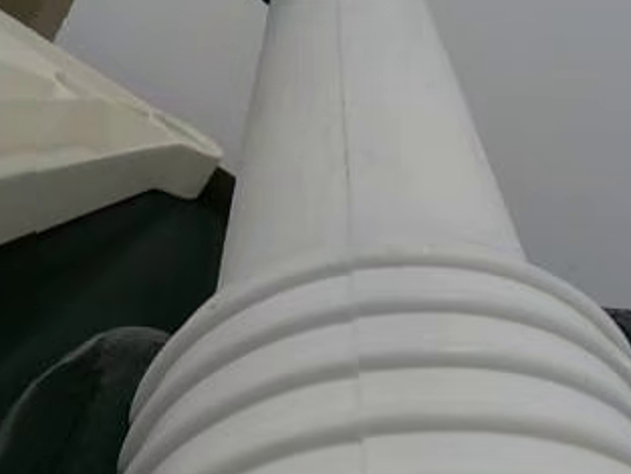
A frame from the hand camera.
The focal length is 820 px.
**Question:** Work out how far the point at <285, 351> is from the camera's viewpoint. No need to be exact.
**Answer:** 0.06 m

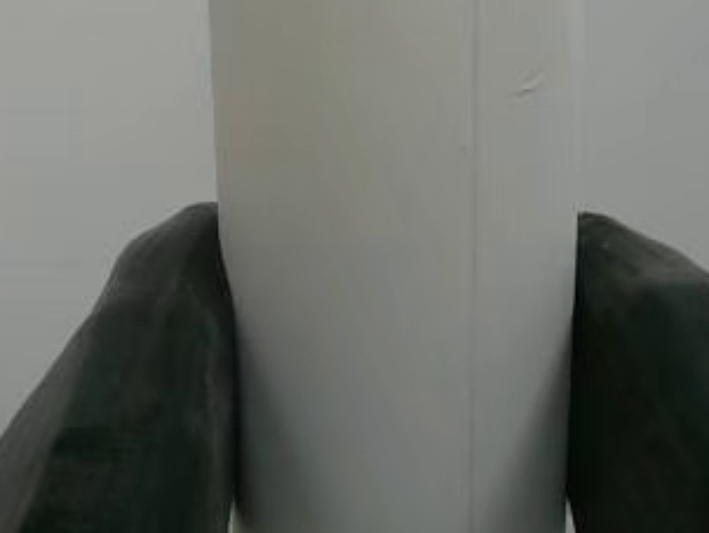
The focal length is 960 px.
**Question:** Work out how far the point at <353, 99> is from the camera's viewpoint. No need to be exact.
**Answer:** 0.07 m

